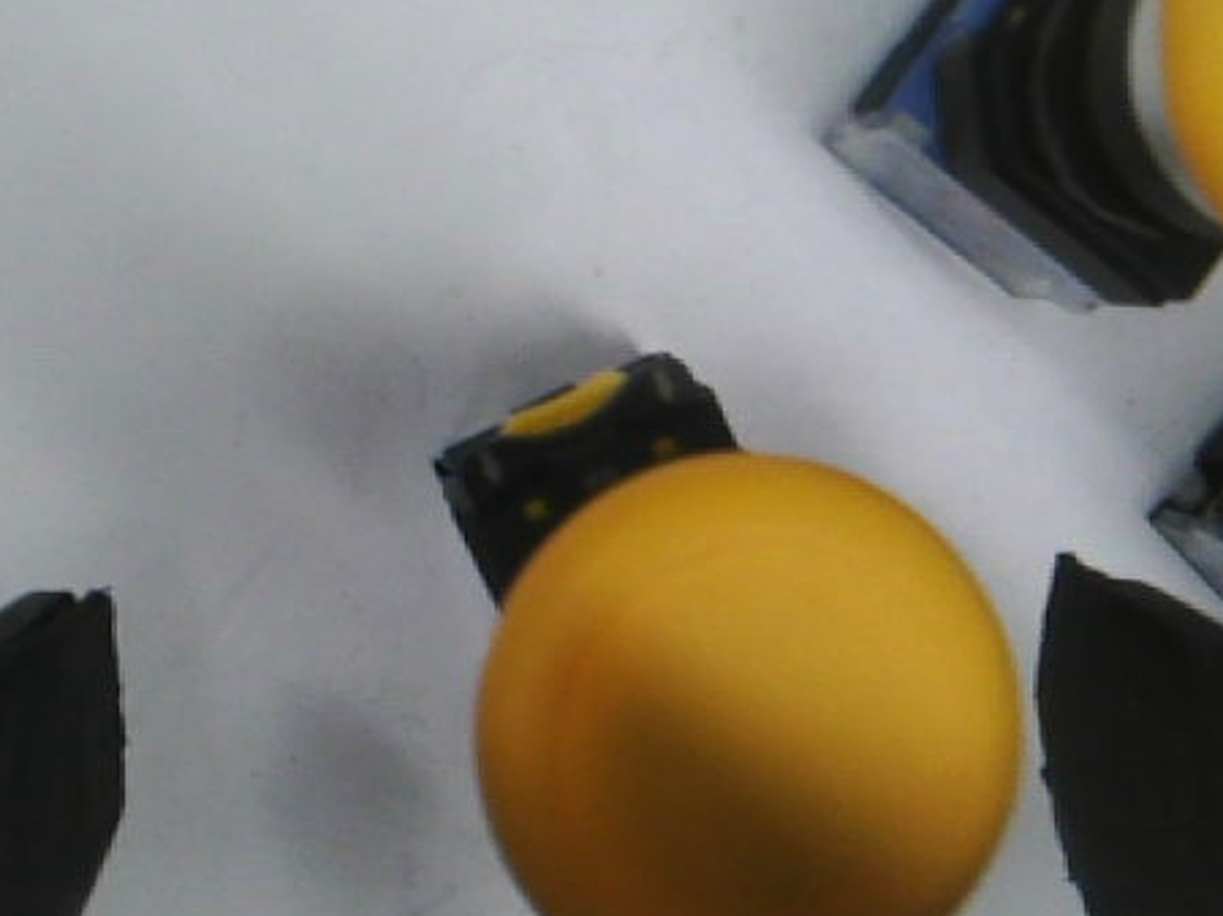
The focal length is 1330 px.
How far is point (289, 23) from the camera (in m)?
0.157
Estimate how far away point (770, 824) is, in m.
0.091
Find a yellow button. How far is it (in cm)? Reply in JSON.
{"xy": [748, 694], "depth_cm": 9.0}
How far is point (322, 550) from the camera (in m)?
0.161
